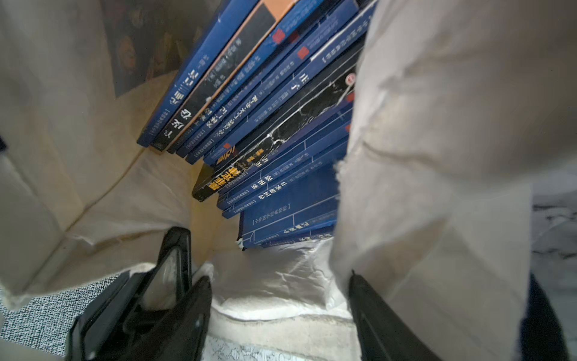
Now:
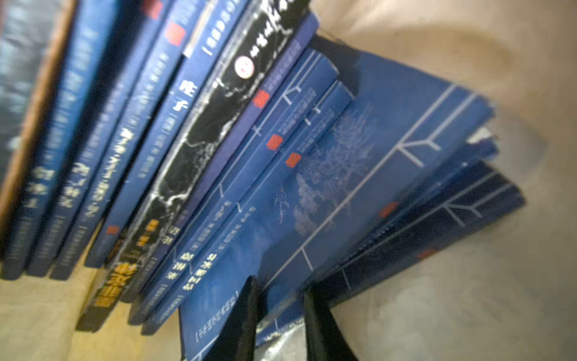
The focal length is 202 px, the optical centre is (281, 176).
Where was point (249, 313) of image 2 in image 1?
on the gripper
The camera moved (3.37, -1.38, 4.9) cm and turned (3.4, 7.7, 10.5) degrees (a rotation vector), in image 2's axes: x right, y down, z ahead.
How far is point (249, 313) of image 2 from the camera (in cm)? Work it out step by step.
Match in image 1: it moves with the camera, so can't triangulate
Depth ≈ 7.3 cm
